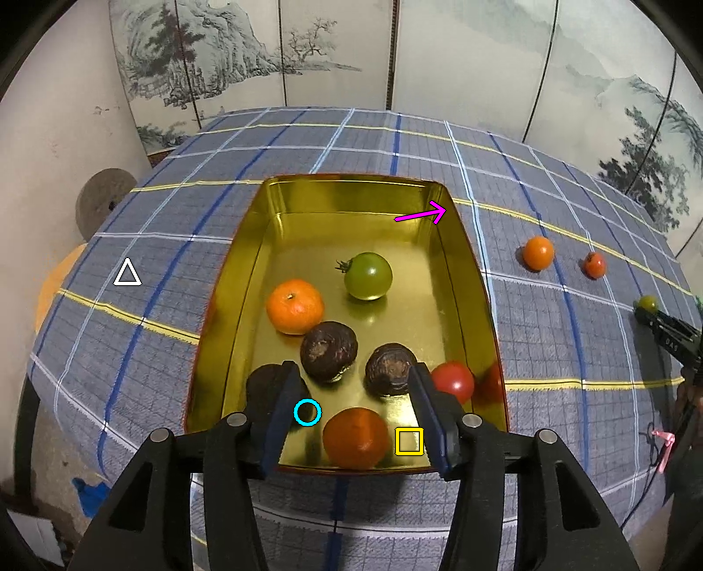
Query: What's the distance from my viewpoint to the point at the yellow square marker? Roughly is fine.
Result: About 16 cm.
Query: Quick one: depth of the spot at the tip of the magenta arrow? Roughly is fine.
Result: About 24 cm.
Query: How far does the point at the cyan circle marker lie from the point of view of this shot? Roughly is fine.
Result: About 17 cm.
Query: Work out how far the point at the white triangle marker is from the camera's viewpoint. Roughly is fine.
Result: About 23 cm.
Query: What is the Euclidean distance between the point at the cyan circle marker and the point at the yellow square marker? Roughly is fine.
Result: About 7 cm.
